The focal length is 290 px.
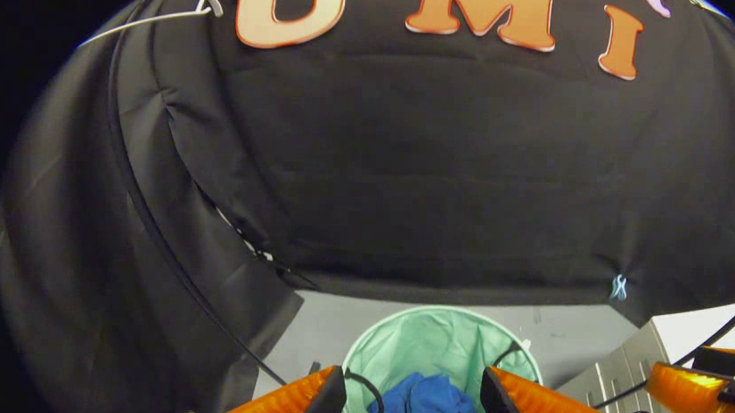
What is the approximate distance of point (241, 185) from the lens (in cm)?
84.8

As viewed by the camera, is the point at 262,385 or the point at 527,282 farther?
the point at 527,282

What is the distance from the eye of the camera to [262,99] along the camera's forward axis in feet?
2.194

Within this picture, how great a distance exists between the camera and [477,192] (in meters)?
0.744

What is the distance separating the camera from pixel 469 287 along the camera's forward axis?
99.0cm

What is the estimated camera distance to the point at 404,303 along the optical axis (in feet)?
3.510

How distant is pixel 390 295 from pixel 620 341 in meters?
1.038

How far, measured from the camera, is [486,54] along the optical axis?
0.524 m

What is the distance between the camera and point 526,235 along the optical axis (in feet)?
2.613

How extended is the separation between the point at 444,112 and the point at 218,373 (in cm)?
115.0

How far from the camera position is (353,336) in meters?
0.962

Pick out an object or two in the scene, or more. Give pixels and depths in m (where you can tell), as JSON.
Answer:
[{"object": "bare wire hanger", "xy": [156, 11]}, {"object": "green laundry hamper", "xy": [436, 344], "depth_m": 0.578}]

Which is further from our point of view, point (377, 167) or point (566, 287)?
point (566, 287)

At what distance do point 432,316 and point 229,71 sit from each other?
0.859 meters

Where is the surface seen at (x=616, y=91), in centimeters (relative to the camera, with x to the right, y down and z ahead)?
(58.5, -37.8, 45.5)

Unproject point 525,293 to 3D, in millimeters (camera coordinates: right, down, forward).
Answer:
(631, 385, 966)

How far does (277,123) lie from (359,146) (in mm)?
236
